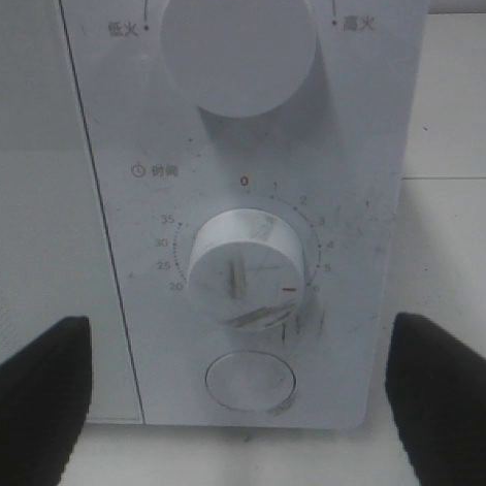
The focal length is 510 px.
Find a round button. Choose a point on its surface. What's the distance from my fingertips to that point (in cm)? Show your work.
Where the fingertips would meet: pixel (241, 352), depth ≈ 12.0 cm
Round button: pixel (238, 47), depth ≈ 12.0 cm
Forward = object depth - fingertip depth = 12.0 - 12.0 = 0.0 cm
Right of the fingertips ≈ -0.1 cm
Down from the fingertips ≈ -7.1 cm
Total distance = sqrt(forward^2 + right^2 + down^2) = sqrt(0.0^2 + (-0.1)^2 + (-7.1)^2) = 7.1 cm
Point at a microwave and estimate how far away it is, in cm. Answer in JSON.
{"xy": [165, 166], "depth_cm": 15.6}
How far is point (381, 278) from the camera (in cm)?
17.5
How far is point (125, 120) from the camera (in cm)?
14.9
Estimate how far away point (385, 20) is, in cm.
13.1
